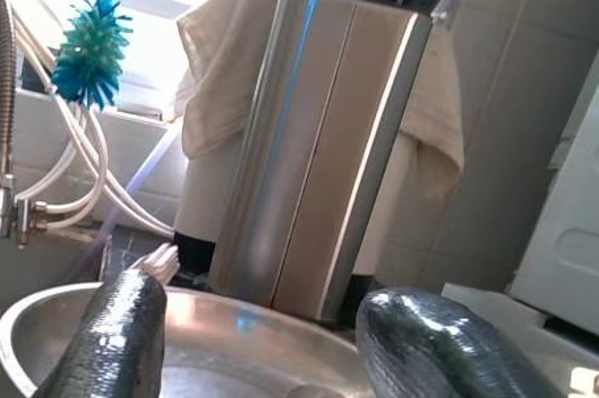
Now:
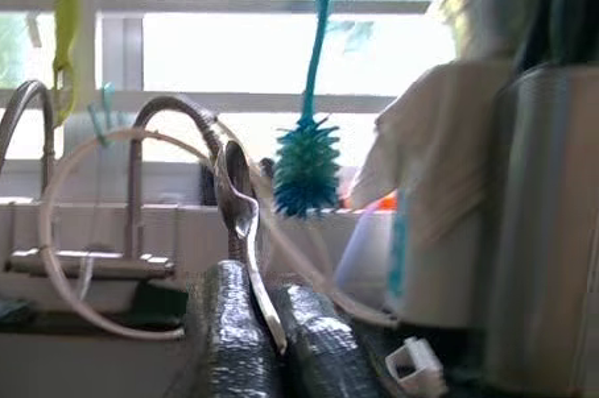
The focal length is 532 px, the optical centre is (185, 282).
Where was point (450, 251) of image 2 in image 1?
[219, 166]
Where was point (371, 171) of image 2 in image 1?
[184, 86]
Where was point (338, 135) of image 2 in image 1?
[129, 26]
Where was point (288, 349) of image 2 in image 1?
on the gripper
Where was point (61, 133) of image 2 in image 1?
out of view
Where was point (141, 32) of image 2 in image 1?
out of view
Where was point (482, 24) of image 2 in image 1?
out of view
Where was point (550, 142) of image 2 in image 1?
[290, 64]
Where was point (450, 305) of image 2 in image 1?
[213, 219]
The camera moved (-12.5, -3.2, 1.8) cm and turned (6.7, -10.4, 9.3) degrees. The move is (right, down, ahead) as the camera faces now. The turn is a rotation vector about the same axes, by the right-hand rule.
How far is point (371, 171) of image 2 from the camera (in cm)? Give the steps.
Match in image 1: (184, 86)
Lens distortion: small
Corrected for the turn = (184, 86) rotated by (-6.7, 10.4, -9.3) degrees = (253, 147)
Parallax in x = 253 - 371 = -118 px
Pixels from centre = 253 - 185 = 68 px
Depth = (focal length * move right - pixels from centre * move ahead) / parallax = (532 * (-12.5) - 68 * 1.8) / (-118) = (-6650 - 122.4) / (-118) = -6772.4 / (-118) = 57.4 cm
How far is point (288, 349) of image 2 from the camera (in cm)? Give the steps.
Match in image 1: it moves with the camera, so can't triangulate
Estimated depth ~ 7.3 cm
